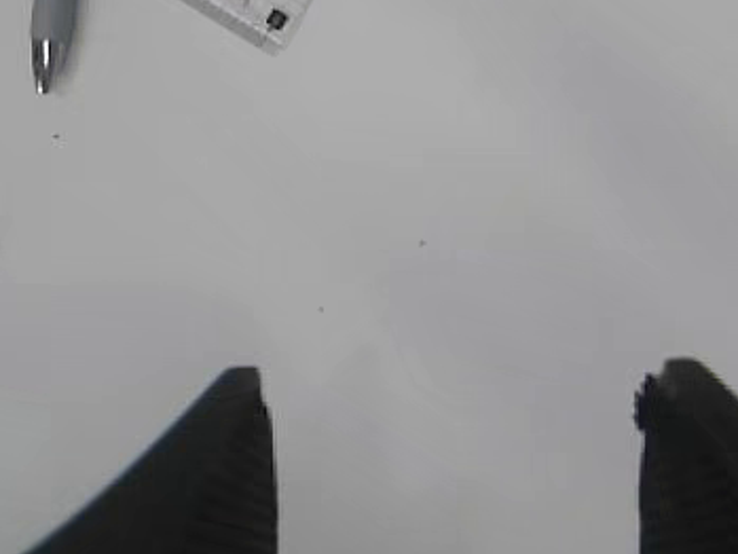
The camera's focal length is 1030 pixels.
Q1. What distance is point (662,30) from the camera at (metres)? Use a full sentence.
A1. From the lens, point (662,30) is about 0.286 m away.

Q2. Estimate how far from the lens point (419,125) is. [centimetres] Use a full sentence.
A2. Point (419,125) has a depth from the camera of 30.6 cm.

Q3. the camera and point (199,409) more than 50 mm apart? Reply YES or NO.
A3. YES.

